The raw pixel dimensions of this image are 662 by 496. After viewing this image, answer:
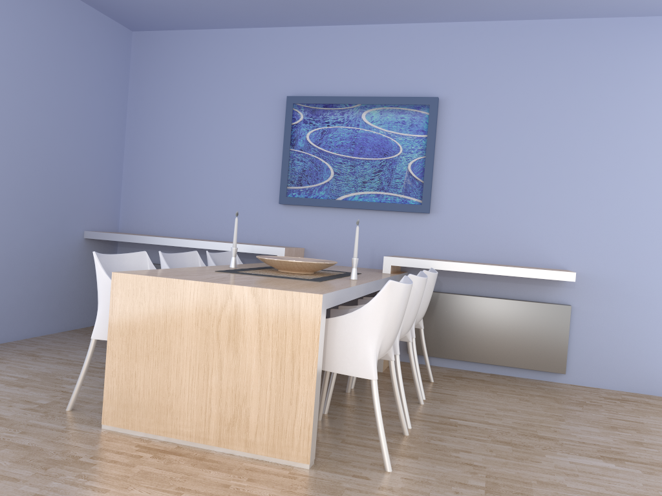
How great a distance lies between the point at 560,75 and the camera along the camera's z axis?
14.0 ft

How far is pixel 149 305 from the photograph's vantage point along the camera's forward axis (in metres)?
2.55

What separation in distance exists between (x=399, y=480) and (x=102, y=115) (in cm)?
408

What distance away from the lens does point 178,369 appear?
8.22ft

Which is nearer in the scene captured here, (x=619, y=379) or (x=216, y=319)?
(x=216, y=319)

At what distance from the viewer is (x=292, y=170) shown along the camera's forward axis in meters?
4.77

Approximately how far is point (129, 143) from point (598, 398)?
440cm

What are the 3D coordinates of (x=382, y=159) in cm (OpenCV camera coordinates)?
(41, -71, 456)

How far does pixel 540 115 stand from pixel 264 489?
3402mm

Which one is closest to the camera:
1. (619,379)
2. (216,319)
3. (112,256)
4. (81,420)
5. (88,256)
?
(216,319)

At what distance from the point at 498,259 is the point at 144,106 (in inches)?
134

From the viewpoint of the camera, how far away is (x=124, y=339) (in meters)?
2.58

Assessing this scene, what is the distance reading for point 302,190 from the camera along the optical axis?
4744mm

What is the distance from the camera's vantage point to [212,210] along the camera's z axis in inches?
199

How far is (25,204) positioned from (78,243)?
0.66 metres

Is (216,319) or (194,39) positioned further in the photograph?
(194,39)

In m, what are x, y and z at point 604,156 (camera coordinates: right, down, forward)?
(1.99, -0.67, 4.17)

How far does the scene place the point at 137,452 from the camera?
2377mm

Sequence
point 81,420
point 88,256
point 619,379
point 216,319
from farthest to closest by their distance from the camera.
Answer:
point 88,256
point 619,379
point 81,420
point 216,319

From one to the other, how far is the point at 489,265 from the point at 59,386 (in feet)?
9.21

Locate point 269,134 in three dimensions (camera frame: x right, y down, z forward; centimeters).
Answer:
(-53, -98, 490)

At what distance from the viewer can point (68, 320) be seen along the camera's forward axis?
477 centimetres
